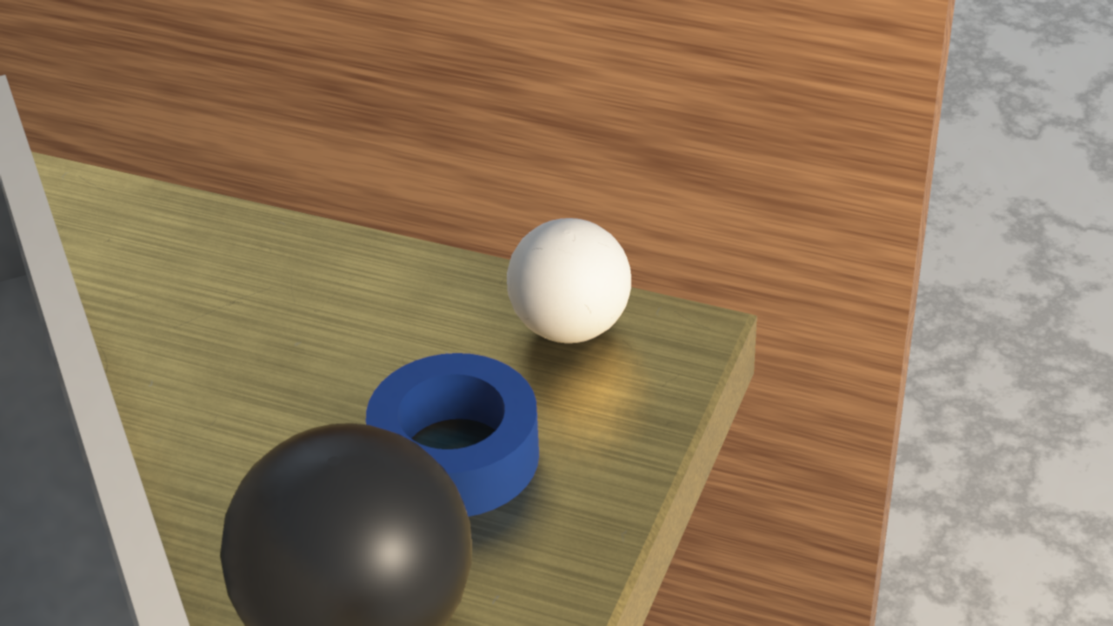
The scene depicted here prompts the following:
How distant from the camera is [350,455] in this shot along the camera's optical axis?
484mm

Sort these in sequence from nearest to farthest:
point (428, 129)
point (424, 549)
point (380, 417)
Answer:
point (424, 549) < point (380, 417) < point (428, 129)

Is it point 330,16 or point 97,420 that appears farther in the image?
point 330,16

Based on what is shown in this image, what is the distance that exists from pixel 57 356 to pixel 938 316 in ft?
3.809

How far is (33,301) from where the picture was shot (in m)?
0.631

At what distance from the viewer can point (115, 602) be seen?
0.532 metres

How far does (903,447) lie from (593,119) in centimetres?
61.0

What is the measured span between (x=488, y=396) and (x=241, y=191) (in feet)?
1.725

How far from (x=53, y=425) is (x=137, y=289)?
69 mm

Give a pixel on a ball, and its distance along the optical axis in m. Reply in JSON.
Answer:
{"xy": [569, 280], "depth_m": 0.585}

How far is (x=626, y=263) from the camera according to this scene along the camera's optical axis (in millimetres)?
598

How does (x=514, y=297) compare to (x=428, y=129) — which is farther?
(x=428, y=129)

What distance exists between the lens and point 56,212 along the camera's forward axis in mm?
671

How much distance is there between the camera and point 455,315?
2.047 ft

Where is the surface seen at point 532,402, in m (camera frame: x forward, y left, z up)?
(0.564, 0.007, -0.027)

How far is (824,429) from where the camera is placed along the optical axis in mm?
1021

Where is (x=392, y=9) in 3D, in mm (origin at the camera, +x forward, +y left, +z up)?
(944, 82, 151)

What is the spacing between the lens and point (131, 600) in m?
0.439
